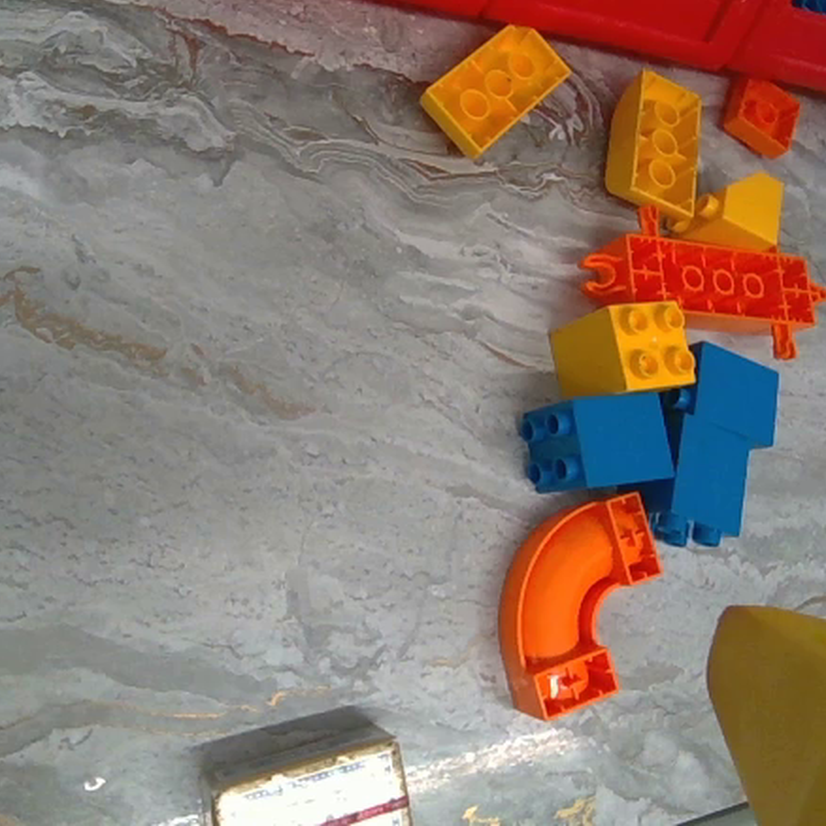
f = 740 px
Which side of the yellow brick located at (x=496, y=89), left or right, should a spoon go if it must sit between the yellow brick located at (x=496, y=89) and the small printed card located at (x=302, y=779) in the picture? Return JSON.

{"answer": "left"}

Told to pick the object farther right in the photo, which should the robot choose: the yellow brick located at (x=496, y=89) or the small printed card located at (x=302, y=779)? Return JSON.

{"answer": "the yellow brick"}

If you read the image row by row starting at the bottom edge, which of the small printed card located at (x=302, y=779) or the yellow brick located at (x=496, y=89) comes up first? Return JSON.

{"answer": "the small printed card"}

